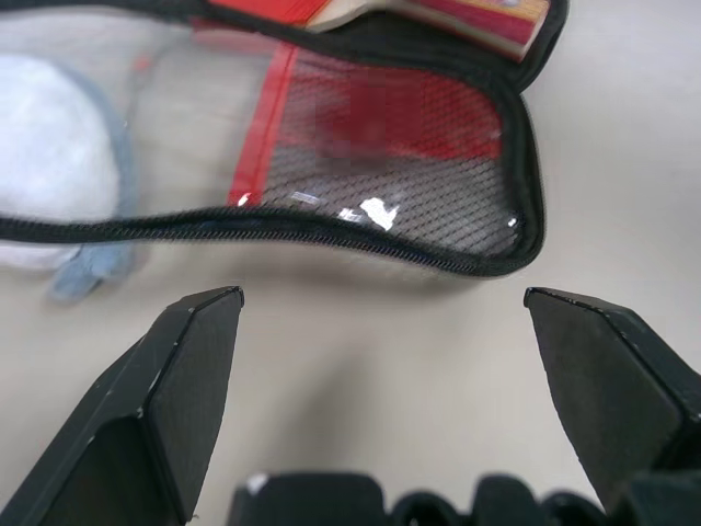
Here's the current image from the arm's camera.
Estimate the camera's range to point column 156, row 406.
Answer: 6.0 cm
Between point column 531, row 153 and point column 664, row 357, which is further from where the shot was taken?
Answer: point column 531, row 153
Is point column 207, row 425 nearer than 3.8 cm to the camera or not? Return a boolean.
Answer: false
how far point column 602, row 329 from point column 207, row 425
Answer: 7.2 cm
Depth of point column 541, row 59 minus depth of point column 562, row 363?
Answer: 13.6 cm
Range to point column 602, row 329?
Answer: 7.5 cm
